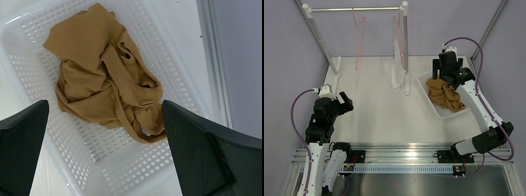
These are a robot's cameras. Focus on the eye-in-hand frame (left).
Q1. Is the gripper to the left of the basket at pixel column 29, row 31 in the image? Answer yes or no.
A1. no

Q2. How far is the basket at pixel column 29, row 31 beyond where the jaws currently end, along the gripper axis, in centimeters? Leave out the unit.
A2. 20.2

